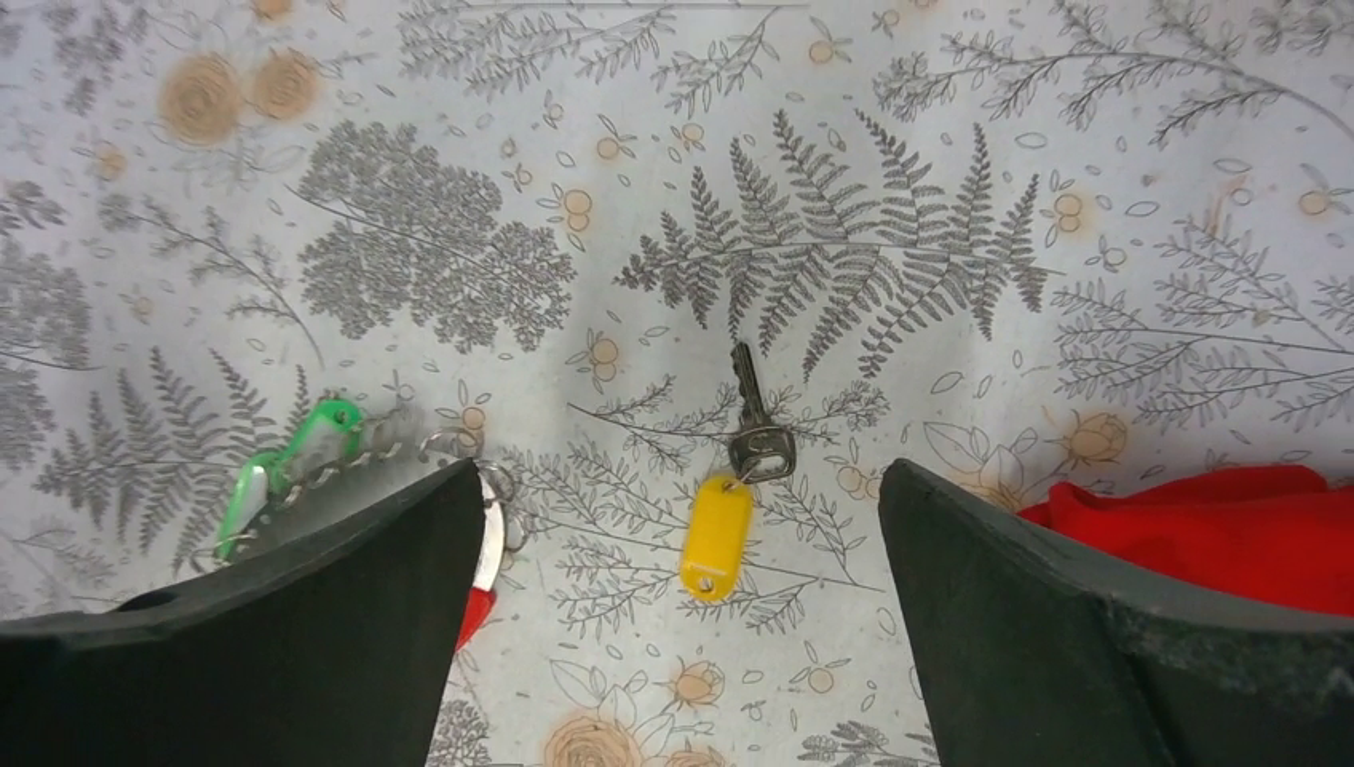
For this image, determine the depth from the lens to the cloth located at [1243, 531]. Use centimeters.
19.2 centimeters.
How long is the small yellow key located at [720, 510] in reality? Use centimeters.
4.9 centimeters.
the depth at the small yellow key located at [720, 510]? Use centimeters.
26.1 centimeters.
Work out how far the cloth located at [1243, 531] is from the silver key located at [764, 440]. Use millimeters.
146 millimeters.
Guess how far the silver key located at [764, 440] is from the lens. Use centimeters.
26.0 centimeters.
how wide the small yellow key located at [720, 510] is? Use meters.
0.022 meters.
